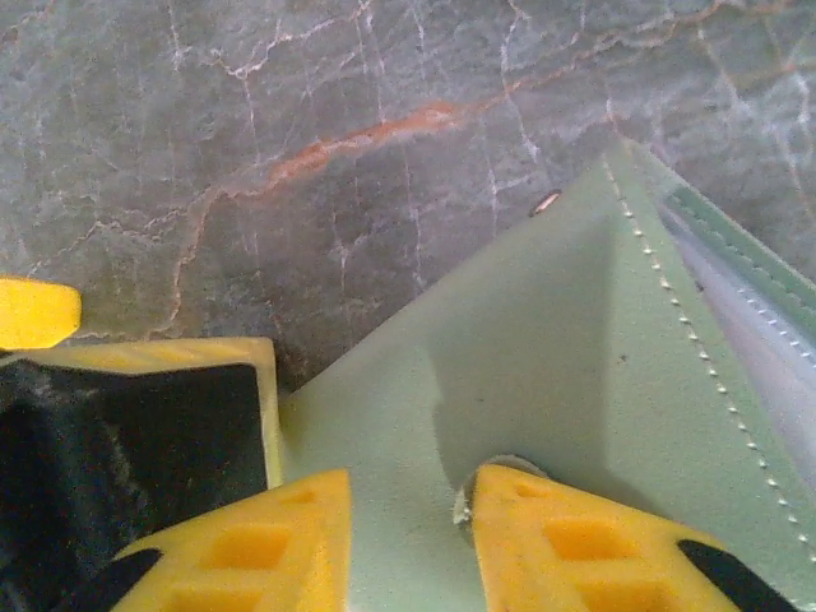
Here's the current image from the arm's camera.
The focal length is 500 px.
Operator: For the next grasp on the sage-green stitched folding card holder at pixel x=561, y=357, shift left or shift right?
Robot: right
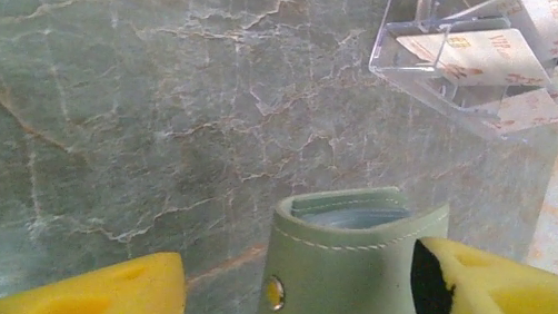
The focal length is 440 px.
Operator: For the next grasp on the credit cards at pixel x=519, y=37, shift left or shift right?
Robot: right
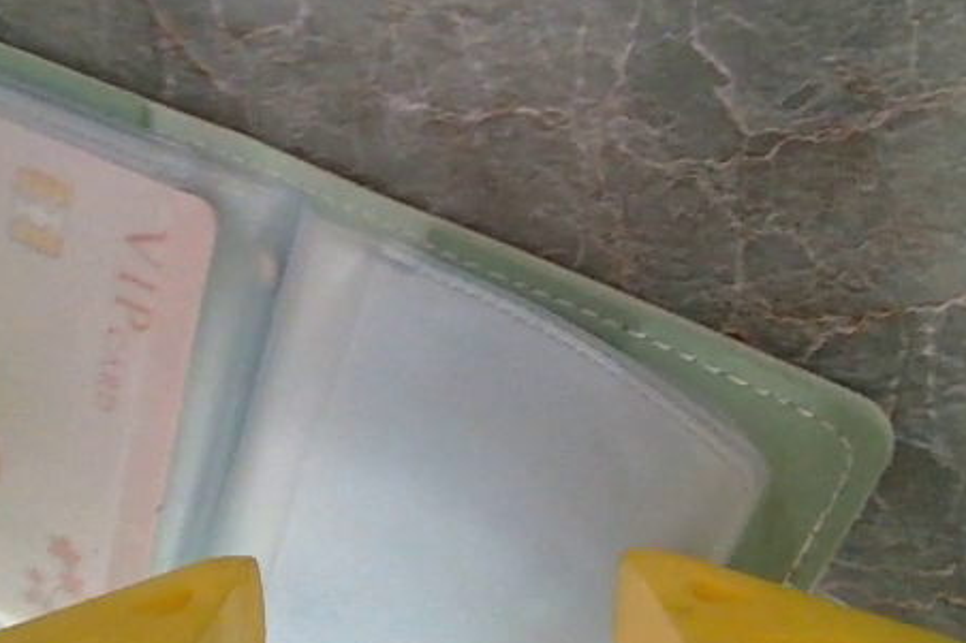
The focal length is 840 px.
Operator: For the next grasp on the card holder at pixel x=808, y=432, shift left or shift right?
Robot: right
